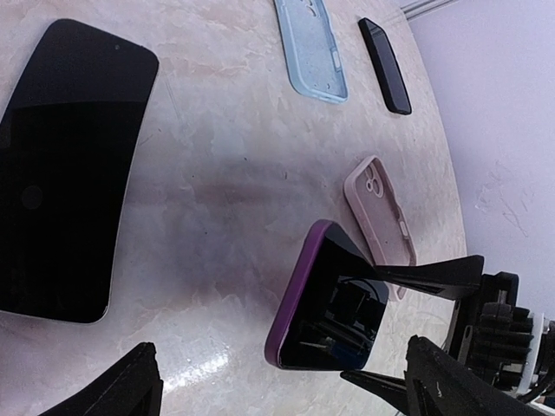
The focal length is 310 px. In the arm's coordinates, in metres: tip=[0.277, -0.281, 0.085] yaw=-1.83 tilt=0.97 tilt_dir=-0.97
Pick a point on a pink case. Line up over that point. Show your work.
Pink case: at (368, 190)
Spot straight below the gripper: (179, 328)
Error right in the picture ≈ 0.195 m
Error up in the picture ≈ 0.111 m
Picture right, in the arm's axes = (cos(yaw), sin(yaw)) = (cos(-1.83), sin(-1.83)) = (-0.256, -0.967)
Picture up, in the arm's axes = (-sin(yaw), cos(yaw)) = (0.967, -0.256)
Move = error right × picture right + error up × picture up = 0.195 × (-0.256, -0.967) + 0.111 × (0.967, -0.256) = (0.057, -0.217) m
Target = tip + move = (0.277, -0.281) + (0.057, -0.217) = (0.334, -0.498) m
Length of the move = √(0.057² + (-0.217)²) = 0.224 m
Lined up to begin with (within 0.02 m)? 0.224 ≥ 0.02, so no
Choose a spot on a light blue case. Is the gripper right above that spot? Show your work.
Light blue case: at (315, 68)
Spot straight below the gripper: (179, 328)
Error right in the picture ≈ 0.117 m
Error up in the picture ≈ 0.215 m
Picture right, in the arm's axes = (cos(yaw), sin(yaw)) = (cos(-1.83), sin(-1.83)) = (-0.256, -0.967)
Picture up, in the arm's axes = (-sin(yaw), cos(yaw)) = (0.967, -0.256)
Move = error right × picture right + error up × picture up = 0.117 × (-0.256, -0.967) + 0.215 × (0.967, -0.256) = (0.178, -0.168) m
Target = tip + move = (0.277, -0.281) + (0.178, -0.168) = (0.455, -0.449) m
Length of the move = √(0.178² + (-0.168)²) = 0.245 m
Lined up (within 0.02 m)? 0.245 ≥ 0.02, so no
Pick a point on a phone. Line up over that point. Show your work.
Phone: at (386, 67)
Spot straight below the gripper: (179, 328)
Error right in the picture ≈ 0.271 m
Error up in the picture ≈ 0.304 m
Picture right, in the arm's axes = (cos(yaw), sin(yaw)) = (cos(-1.83), sin(-1.83)) = (-0.256, -0.967)
Picture up, in the arm's axes = (-sin(yaw), cos(yaw)) = (0.967, -0.256)
Move = error right × picture right + error up × picture up = 0.271 × (-0.256, -0.967) + 0.304 × (0.967, -0.256) = (0.225, -0.340) m
Target = tip + move = (0.277, -0.281) + (0.225, -0.340) = (0.502, -0.621) m
Length of the move = √(0.225² + (-0.340)²) = 0.408 m
Lined up to begin with (within 0.02 m)? 0.408 ≥ 0.02, so no
